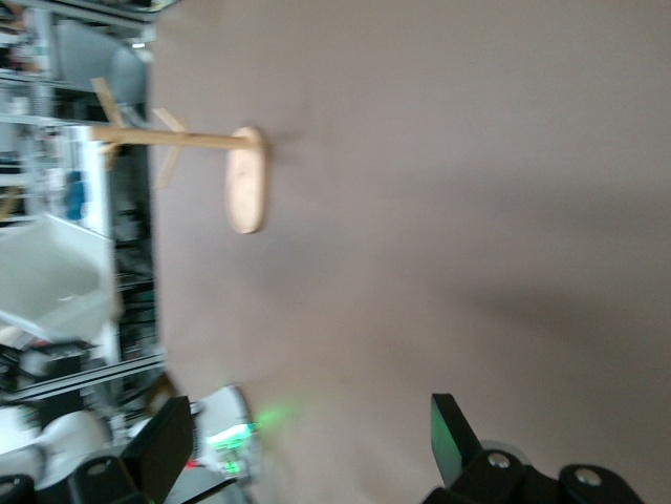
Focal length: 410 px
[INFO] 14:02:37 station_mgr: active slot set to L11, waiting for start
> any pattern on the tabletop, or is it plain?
plain, with soft blurry shadows
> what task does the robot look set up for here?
Probably hanging something on the peg stand, but nothing is in the gripper yet.
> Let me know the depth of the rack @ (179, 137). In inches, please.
Looking through the camera, the rack @ (179, 137) is about 28.7 in away.
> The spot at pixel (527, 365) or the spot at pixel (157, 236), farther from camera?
Of the pair the spot at pixel (527, 365) and the spot at pixel (157, 236), the one farther out is the spot at pixel (157, 236).
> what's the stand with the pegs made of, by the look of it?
light wood
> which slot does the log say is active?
L11
